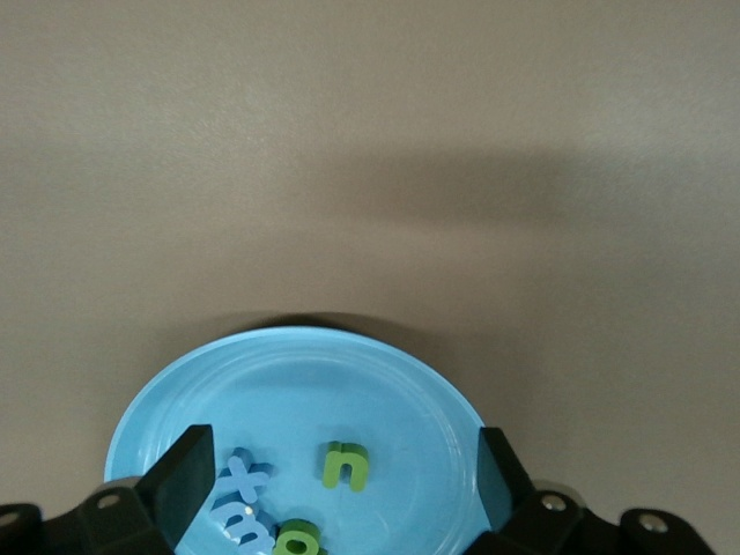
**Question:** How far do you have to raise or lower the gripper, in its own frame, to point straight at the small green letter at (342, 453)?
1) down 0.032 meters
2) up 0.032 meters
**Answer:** 1

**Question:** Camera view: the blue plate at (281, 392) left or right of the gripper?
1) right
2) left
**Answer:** 2

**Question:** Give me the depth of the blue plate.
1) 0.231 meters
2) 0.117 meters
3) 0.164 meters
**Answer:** 1

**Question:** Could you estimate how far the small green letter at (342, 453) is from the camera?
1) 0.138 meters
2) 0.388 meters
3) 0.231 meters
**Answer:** 3

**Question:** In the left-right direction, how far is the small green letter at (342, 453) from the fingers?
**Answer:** Left 0.006 meters

